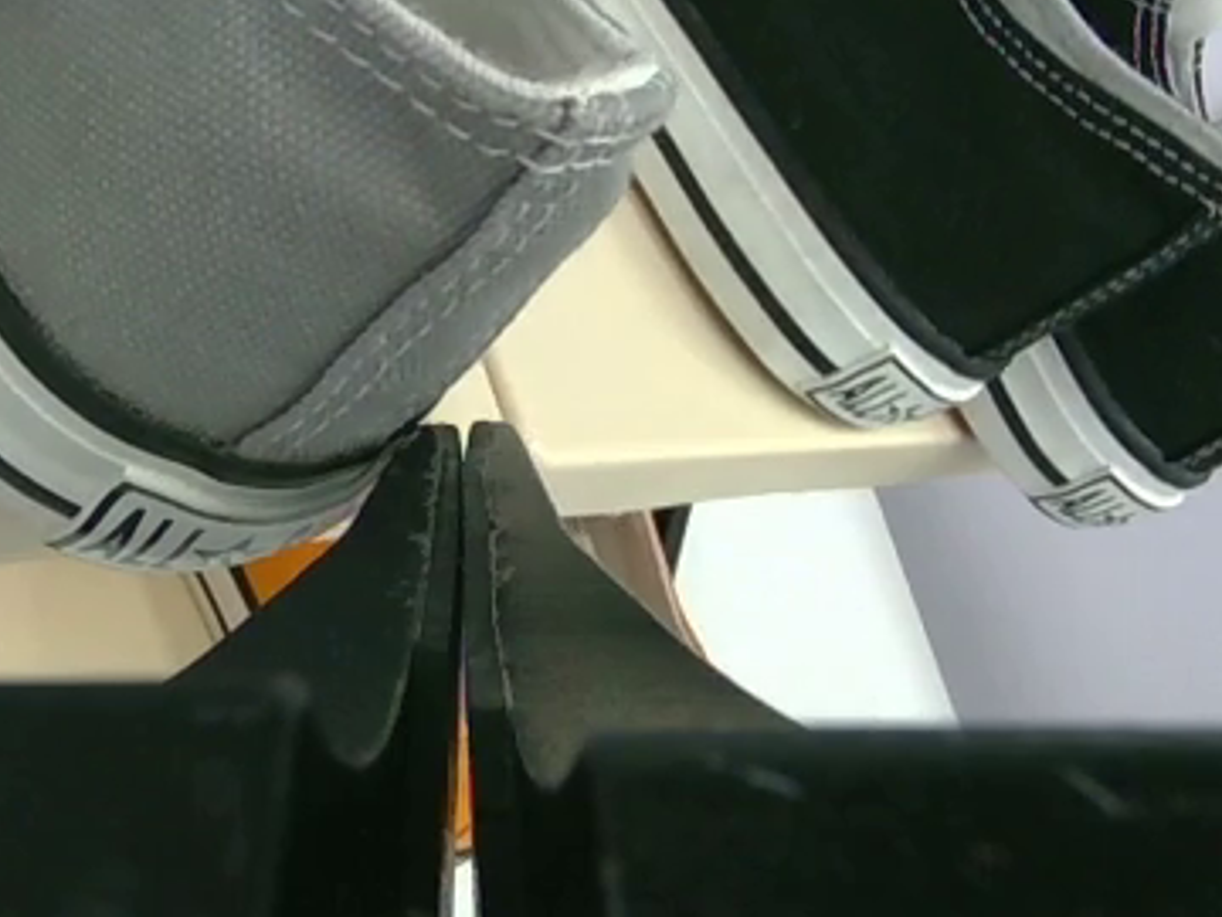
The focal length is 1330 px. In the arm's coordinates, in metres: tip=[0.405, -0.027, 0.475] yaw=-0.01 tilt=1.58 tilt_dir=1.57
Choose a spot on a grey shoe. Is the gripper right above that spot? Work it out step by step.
Grey shoe: pixel (201, 49)
Going straight down, the gripper lands at: (349, 545)
Offset right in the picture ≈ -0.050 m
Offset up in the picture ≈ -0.001 m
Picture right, in the arm's axes = (cos(yaw), sin(yaw)) = (cos(-0.01), sin(-0.01)) = (1.000, -0.010)
Picture up, in the arm's axes = (-sin(yaw), cos(yaw)) = (0.010, 1.000)
Move = offset right * picture right + offset up * picture up = -0.050 * (1.000, -0.010) + (-0.001) * (0.010, 1.000) = (-0.050, -0.001) m
Goal = tip + move = (0.405, -0.027) + (-0.050, -0.001) = (0.355, -0.028) m
Distance to move = sqrt((-0.050)^2 + (-0.001)^2) = 0.050 m
Lined up (within 0.02 m)? 0.050 >= 0.02, so no
